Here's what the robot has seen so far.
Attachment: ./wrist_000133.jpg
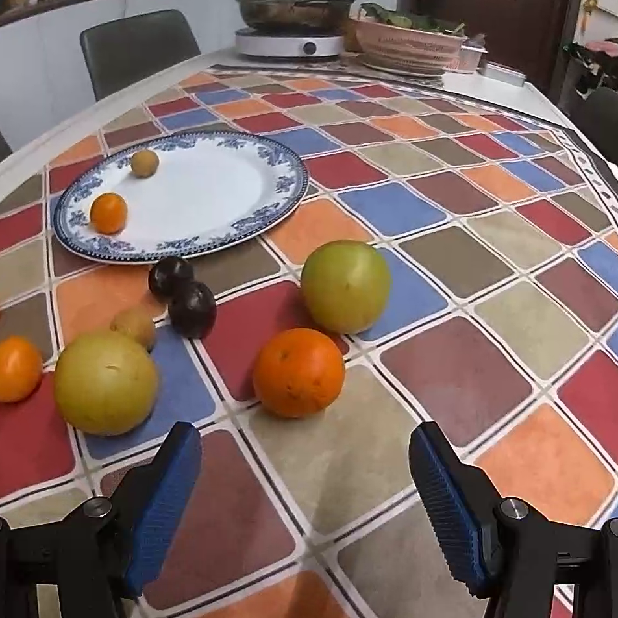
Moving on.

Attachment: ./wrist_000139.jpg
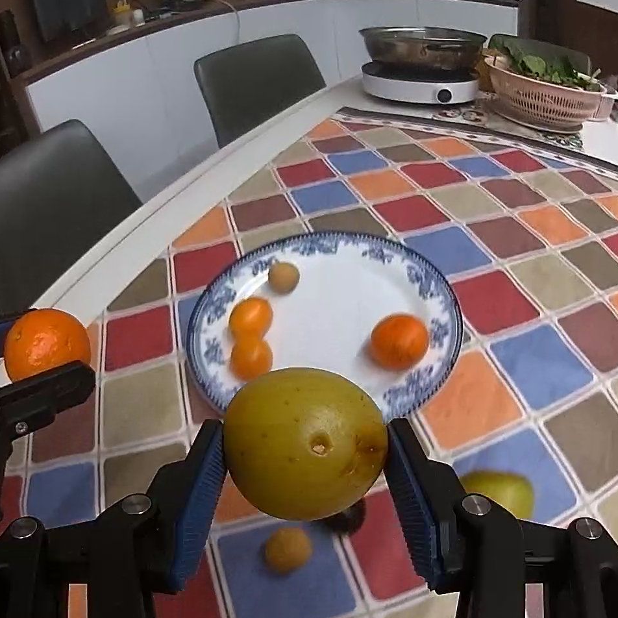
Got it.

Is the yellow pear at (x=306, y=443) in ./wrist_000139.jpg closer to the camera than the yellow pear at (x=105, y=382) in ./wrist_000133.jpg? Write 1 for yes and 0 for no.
1
